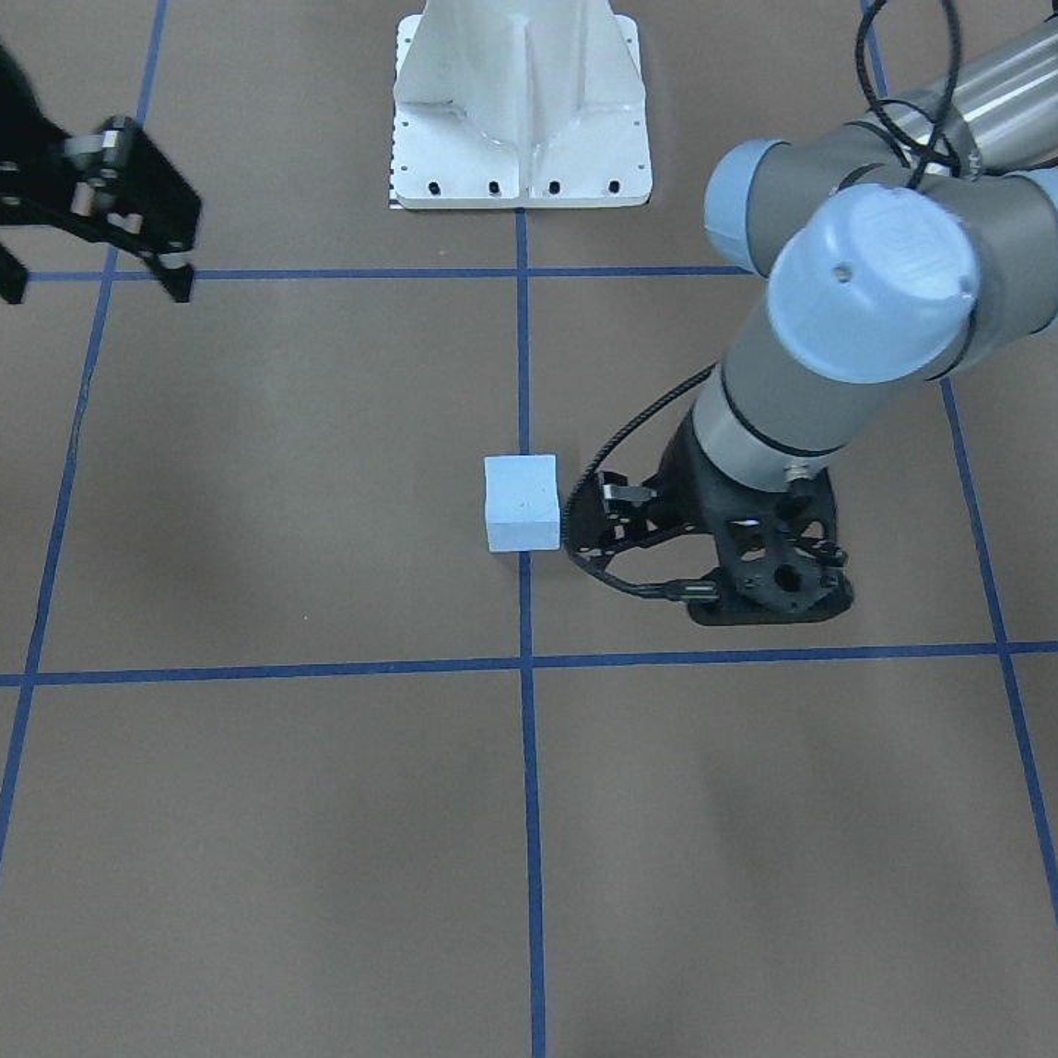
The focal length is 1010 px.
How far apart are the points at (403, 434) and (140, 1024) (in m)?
0.503
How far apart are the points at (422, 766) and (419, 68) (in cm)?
68.4
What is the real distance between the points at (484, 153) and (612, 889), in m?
0.725
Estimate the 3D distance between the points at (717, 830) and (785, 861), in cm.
5.6
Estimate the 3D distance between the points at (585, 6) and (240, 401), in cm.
48.8
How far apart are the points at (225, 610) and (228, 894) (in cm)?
22.5
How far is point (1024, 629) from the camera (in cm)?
87.2
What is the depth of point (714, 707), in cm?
82.5
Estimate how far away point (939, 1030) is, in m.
0.734
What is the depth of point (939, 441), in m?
0.943
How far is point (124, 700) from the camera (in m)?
0.808
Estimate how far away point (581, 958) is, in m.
0.746
